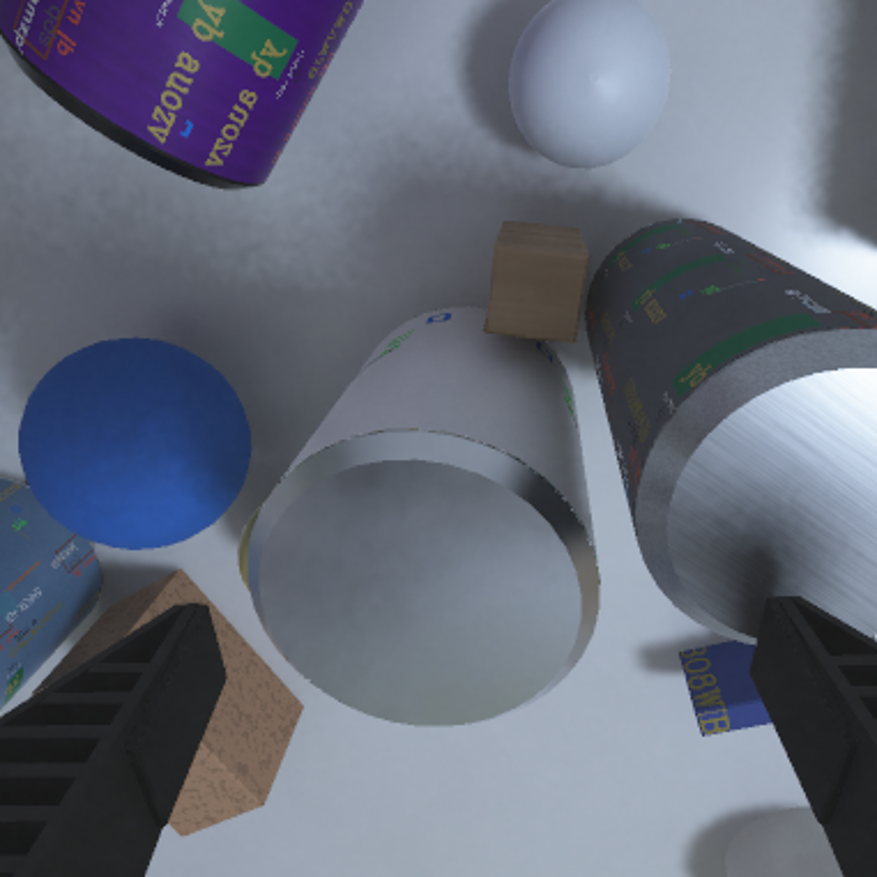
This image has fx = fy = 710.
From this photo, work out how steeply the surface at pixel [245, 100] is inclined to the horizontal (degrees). Around 55 deg
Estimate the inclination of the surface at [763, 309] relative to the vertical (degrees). Around 0 deg
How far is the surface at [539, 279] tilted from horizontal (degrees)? Around 0 deg
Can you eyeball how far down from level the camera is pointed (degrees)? Around 66 deg
